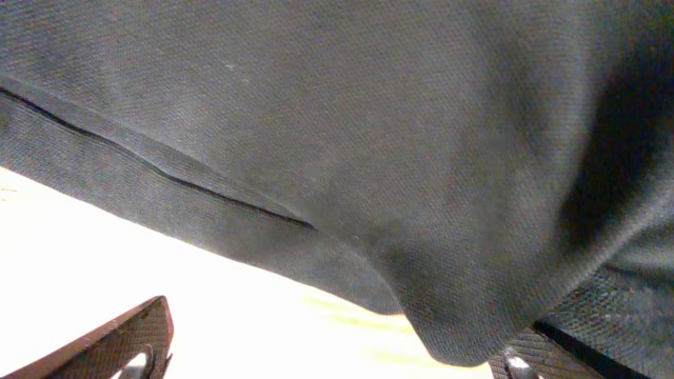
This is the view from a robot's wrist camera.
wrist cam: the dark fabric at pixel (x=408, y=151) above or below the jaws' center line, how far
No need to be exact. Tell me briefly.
Roughly 44 millimeters up.

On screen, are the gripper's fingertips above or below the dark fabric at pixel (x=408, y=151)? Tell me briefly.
In the picture, the gripper's fingertips are below the dark fabric at pixel (x=408, y=151).

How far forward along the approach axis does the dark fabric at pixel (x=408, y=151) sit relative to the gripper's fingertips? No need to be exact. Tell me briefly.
10 millimeters from the fingertips.

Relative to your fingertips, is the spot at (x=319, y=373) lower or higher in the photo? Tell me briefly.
In the photo, the spot at (x=319, y=373) appears lower than the fingertips.

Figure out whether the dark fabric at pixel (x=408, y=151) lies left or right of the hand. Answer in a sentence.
It's right for the dark fabric at pixel (x=408, y=151).

